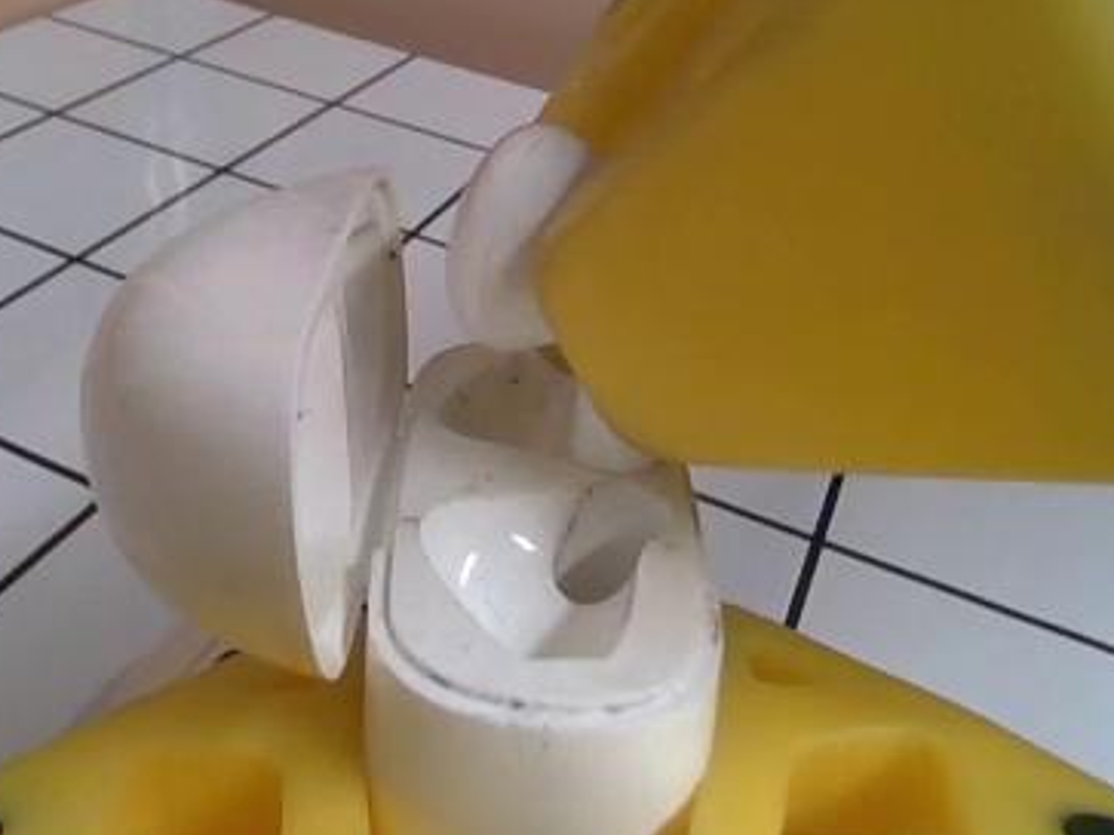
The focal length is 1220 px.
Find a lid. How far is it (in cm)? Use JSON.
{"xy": [243, 366], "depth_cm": 6.3}
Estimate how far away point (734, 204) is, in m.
0.063
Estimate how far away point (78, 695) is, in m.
0.307
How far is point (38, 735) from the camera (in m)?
0.295
